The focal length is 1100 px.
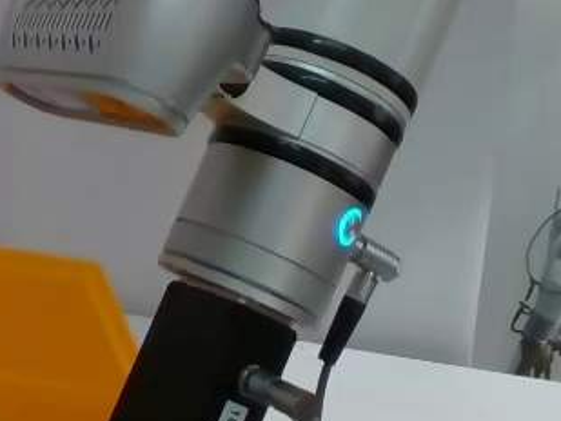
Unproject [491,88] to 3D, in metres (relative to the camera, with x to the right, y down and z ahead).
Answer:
(0.152, -0.089, 0.821)

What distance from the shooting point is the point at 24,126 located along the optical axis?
2.904 ft

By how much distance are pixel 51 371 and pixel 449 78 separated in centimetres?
41.8

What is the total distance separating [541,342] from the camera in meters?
1.92

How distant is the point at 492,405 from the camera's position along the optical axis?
0.74m

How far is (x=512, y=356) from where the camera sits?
88.98 inches

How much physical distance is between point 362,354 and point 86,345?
35.0cm

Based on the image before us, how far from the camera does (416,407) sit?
28.43 inches

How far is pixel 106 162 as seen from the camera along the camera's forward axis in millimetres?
878

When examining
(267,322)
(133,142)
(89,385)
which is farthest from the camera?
(133,142)

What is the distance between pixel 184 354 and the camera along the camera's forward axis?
34.1cm

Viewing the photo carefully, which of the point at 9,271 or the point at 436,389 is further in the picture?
the point at 436,389

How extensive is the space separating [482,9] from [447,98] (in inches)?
2.64

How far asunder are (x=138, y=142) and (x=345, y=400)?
27.9 centimetres

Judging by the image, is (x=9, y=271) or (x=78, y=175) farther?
(x=78, y=175)

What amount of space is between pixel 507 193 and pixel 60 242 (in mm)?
1625

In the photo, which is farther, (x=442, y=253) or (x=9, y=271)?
(x=442, y=253)

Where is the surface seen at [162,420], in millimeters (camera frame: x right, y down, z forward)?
(-36, 65, 337)

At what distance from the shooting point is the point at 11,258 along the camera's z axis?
0.52m

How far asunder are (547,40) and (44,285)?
6.438 ft

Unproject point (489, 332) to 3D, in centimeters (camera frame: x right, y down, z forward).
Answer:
(45.1, 26.7, 243.6)

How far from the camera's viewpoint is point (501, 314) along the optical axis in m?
2.43

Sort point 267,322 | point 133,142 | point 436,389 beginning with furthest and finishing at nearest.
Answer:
1. point 133,142
2. point 436,389
3. point 267,322
